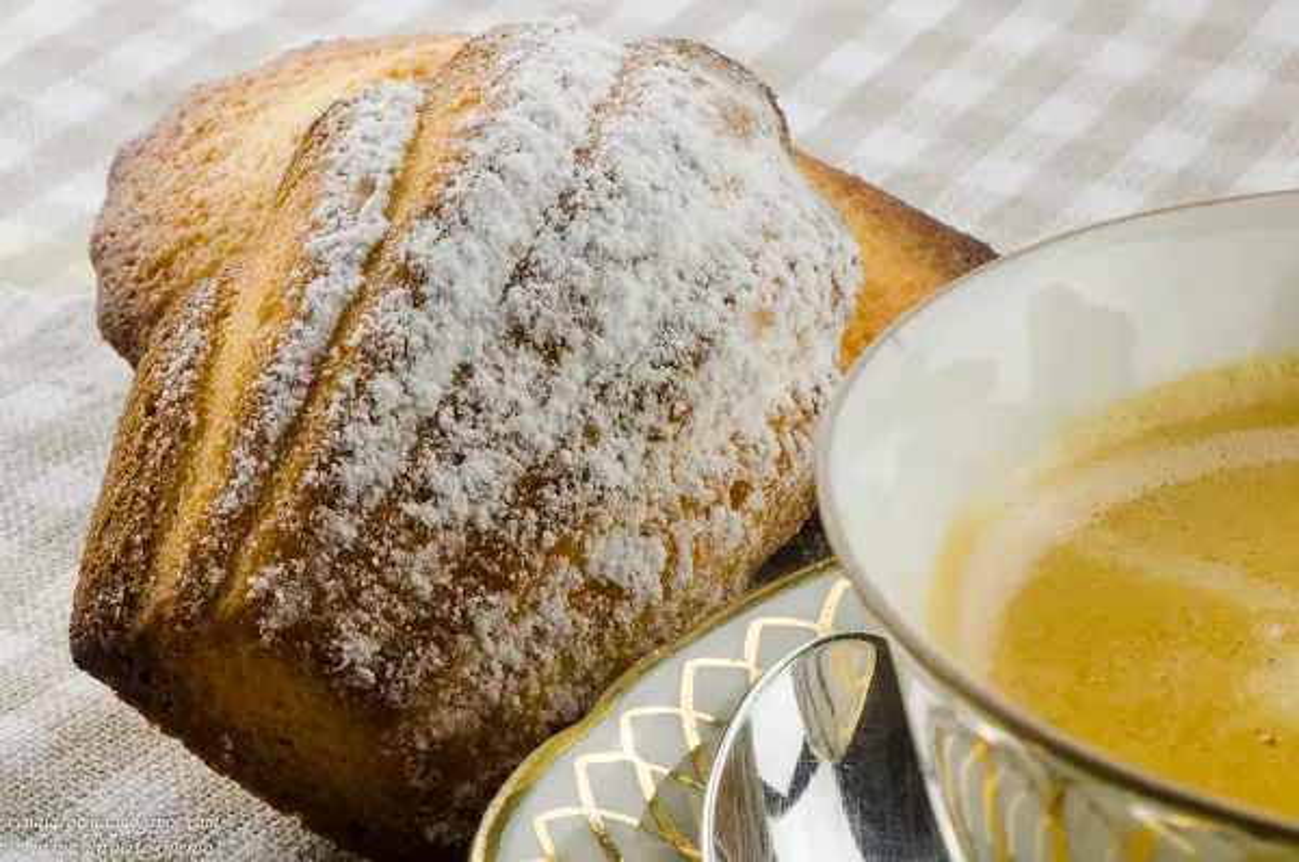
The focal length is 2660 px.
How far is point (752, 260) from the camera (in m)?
0.197
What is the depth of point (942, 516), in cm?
16.8
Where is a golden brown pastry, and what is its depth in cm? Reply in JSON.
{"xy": [267, 120], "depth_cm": 23.0}
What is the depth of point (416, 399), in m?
0.183
